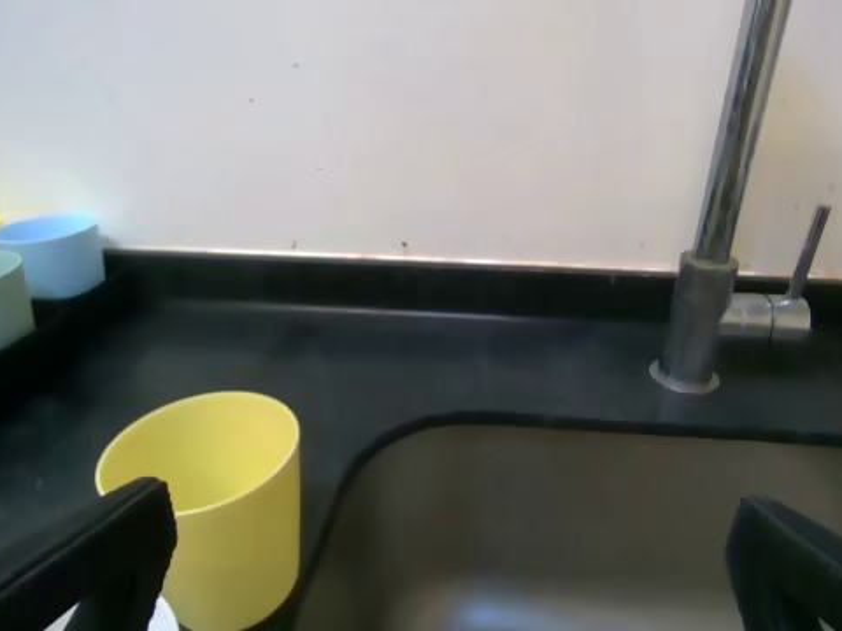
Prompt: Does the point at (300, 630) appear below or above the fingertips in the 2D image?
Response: Below

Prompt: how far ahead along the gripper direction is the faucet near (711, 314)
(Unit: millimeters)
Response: About 273 millimeters

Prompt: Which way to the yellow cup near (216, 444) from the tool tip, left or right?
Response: Left

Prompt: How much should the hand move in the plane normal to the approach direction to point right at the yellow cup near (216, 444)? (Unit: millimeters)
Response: Left by 113 millimeters and down by 101 millimeters

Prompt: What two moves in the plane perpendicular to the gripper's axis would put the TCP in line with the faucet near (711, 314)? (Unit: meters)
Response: Right by 0.167 meters and down by 0.106 meters

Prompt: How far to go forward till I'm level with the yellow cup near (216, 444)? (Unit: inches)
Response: About 5.1 inches

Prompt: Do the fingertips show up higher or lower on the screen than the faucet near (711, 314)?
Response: Lower

